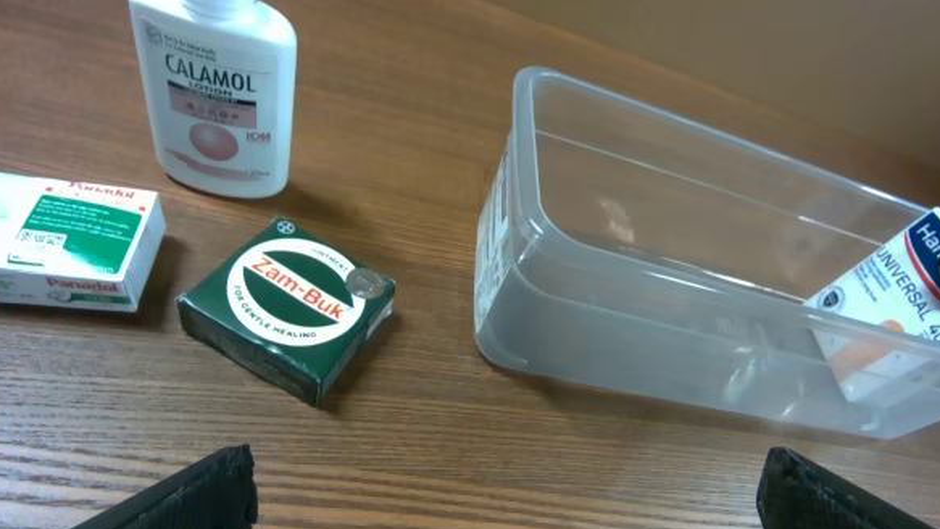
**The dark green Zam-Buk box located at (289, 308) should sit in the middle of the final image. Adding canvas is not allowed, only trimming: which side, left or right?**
right

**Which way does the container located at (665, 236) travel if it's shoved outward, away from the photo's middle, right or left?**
right

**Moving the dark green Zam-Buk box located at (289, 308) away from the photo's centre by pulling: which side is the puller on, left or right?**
left

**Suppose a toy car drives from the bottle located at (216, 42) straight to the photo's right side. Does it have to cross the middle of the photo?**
yes

